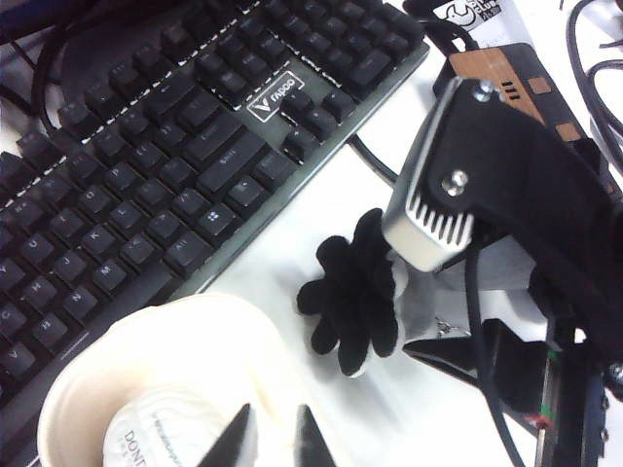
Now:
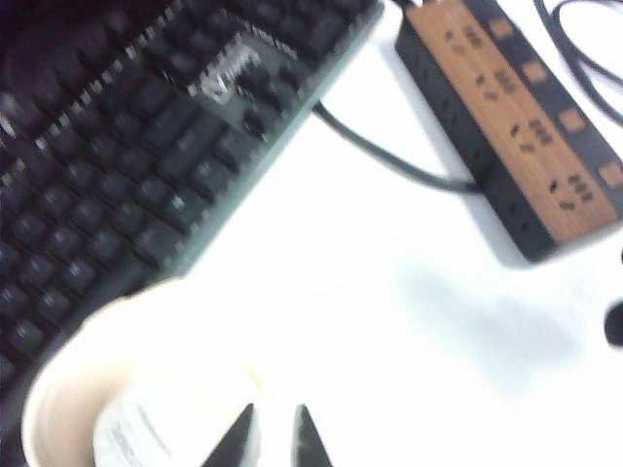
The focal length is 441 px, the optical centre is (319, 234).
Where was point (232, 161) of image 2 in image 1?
[268, 183]
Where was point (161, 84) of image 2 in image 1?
[209, 99]
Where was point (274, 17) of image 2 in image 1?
[323, 48]
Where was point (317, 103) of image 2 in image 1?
[353, 135]
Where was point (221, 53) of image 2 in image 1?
[269, 77]
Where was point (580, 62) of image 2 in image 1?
[610, 128]
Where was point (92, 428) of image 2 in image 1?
[105, 432]
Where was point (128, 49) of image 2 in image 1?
[182, 62]
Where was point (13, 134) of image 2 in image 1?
[58, 127]
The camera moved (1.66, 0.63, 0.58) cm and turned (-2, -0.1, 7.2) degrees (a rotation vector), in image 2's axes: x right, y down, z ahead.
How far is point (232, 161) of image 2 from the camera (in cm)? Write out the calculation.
Same point in image 1: (268, 183)
Lens distortion: small
Without the rotation = (268, 183) rotated by (2, 0.1, -7.2) degrees = (262, 174)
Disparity in x = 262 - 232 = 30 px
Pixels from centre = 262 - 319 = -57 px
Depth = (focal length * move right - pixels from centre * move ahead) / disparity = (441 * 1.66 - (-57) * 0.58) / 30 = (732.06 - (-33.06)) / 30 = 765.12 / 30 = 25.5 cm
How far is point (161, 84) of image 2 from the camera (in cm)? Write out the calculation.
Same point in image 1: (209, 99)
Lens distortion: small
Without the rotation = (209, 99) rotated by (2, 0.1, -7.2) degrees = (191, 97)
Disparity in x = 191 - 161 = 30 px
Pixels from centre = 191 - 319 = -128 px
Depth = (focal length * move right - pixels from centre * move ahead) / disparity = (441 * 1.66 - (-128) * 0.58) / 30 = (732.06 - (-74.24)) / 30 = 806.3 / 30 = 26.9 cm
